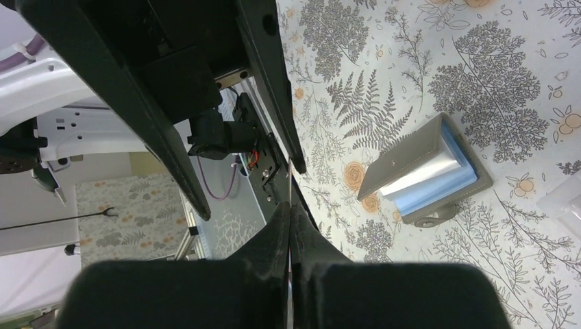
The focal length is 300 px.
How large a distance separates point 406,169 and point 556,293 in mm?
155

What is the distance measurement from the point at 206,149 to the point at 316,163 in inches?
7.48

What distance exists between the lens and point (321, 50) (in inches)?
17.44

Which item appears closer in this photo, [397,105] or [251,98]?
[397,105]

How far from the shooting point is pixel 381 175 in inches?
11.98

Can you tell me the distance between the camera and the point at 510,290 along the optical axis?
0.267 meters

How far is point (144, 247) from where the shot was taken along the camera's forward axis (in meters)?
2.078

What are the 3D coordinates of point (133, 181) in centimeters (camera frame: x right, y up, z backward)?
(-125.6, -10.5, -231.1)

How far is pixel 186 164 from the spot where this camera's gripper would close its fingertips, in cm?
6.3

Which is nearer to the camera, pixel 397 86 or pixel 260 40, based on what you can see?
pixel 260 40

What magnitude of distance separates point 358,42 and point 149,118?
320 mm

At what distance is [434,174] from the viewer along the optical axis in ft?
0.982

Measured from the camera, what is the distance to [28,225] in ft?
6.138

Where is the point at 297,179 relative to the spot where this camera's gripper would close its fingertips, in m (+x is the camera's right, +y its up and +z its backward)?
(0.007, -0.002, -0.361)

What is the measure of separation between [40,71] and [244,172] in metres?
0.419

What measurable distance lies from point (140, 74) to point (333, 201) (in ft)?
1.094

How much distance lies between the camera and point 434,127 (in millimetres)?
285

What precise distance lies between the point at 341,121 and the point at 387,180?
158mm

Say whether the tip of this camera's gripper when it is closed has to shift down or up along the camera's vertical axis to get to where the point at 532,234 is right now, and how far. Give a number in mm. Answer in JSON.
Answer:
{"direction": "down", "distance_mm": 39}

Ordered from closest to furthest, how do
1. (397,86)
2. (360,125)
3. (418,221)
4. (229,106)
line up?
(418,221)
(397,86)
(360,125)
(229,106)

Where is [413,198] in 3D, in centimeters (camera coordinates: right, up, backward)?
(13.3, -3.4, -32.6)

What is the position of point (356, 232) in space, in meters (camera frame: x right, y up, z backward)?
(0.088, -0.090, -0.411)

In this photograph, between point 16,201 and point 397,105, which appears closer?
point 397,105

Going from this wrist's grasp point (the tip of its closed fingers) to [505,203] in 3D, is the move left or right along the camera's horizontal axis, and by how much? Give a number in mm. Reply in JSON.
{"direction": "right", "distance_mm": 194}

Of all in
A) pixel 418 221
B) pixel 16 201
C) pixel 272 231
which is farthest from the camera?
pixel 16 201

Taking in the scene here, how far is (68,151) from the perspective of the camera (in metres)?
0.392

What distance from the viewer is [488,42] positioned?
0.269m
